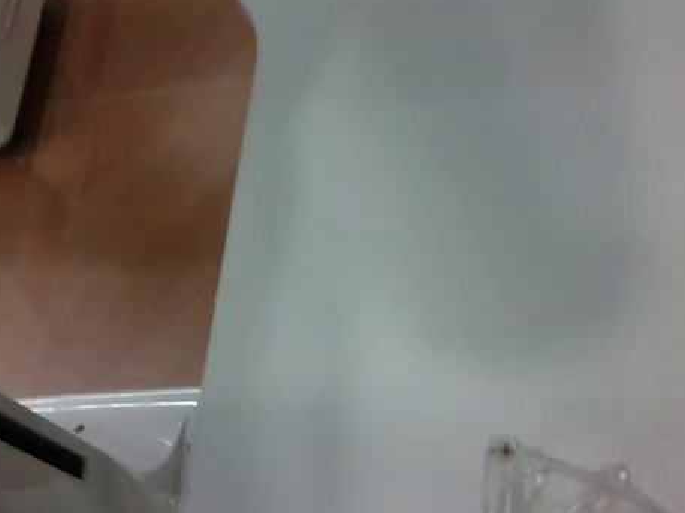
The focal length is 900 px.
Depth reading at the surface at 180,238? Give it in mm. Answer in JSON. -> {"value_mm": 1120}
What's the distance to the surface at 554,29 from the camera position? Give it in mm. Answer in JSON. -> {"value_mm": 296}
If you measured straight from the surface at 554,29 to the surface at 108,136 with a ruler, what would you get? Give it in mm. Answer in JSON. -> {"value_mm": 1004}
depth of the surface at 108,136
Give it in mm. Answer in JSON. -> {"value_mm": 1220}
